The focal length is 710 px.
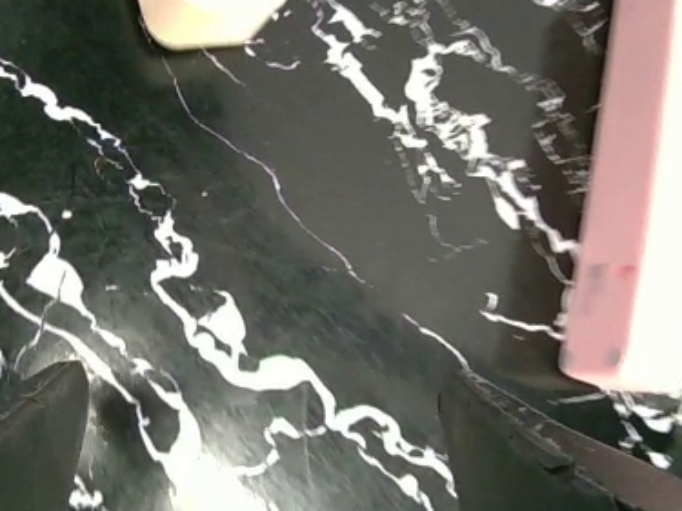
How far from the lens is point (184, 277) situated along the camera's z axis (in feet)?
0.830

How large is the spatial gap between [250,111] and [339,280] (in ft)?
0.242

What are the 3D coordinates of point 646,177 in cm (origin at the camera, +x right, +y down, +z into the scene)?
(12.6, -3.2, 30.8)

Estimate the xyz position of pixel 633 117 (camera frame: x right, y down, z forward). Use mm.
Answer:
(127, -60, 326)

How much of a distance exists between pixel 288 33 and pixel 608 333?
17.9cm

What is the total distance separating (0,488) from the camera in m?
0.097

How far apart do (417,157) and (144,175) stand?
0.381ft

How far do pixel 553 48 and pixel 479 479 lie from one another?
26.9 cm

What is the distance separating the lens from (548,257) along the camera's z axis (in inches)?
12.94

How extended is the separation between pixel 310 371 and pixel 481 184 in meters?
0.115

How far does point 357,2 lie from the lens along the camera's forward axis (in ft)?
0.997

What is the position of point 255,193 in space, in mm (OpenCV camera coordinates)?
(-33, -23, 270)

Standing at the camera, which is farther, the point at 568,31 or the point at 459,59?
the point at 568,31

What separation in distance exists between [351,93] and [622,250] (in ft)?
0.428

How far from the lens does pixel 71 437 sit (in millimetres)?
135

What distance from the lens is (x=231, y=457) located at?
251 millimetres

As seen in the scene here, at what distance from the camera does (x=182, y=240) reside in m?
0.255

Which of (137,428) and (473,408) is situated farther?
(137,428)

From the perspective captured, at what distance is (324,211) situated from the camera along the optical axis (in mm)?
282

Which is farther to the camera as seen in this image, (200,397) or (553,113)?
(553,113)

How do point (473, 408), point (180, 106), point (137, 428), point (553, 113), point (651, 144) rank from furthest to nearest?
point (553, 113), point (651, 144), point (180, 106), point (137, 428), point (473, 408)

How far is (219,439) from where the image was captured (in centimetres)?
24.9

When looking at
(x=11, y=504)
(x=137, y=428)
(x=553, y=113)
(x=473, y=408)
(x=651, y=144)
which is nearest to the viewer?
(x=11, y=504)
